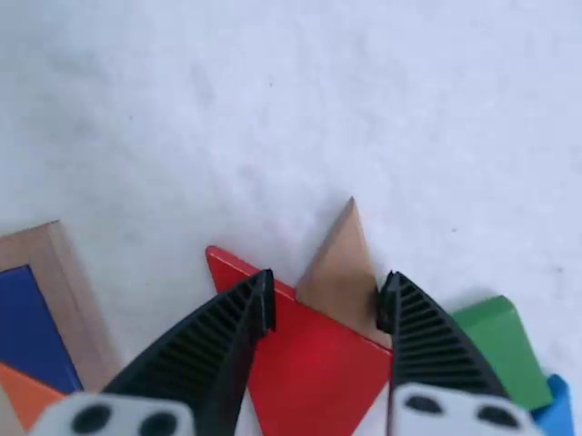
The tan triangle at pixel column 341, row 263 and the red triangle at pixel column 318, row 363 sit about 0.04 m from each other.
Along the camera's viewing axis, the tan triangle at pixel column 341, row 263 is 0.12 m out.
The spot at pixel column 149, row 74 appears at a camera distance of 0.12 m.
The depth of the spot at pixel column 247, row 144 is 0.12 m.
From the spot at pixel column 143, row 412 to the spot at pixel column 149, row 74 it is 0.09 m.
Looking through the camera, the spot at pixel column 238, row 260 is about 0.13 m away.
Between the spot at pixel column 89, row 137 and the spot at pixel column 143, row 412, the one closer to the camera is the spot at pixel column 143, row 412.
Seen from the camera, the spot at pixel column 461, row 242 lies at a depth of 0.12 m.
